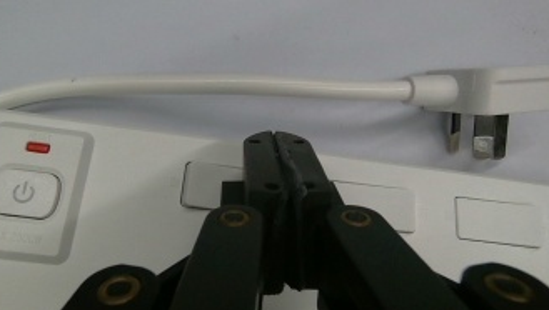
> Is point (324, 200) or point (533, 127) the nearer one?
point (324, 200)
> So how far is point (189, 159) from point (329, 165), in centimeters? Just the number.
4.4
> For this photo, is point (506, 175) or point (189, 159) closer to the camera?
point (189, 159)
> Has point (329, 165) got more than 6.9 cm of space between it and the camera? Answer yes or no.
Yes
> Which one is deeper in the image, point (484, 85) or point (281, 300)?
point (484, 85)
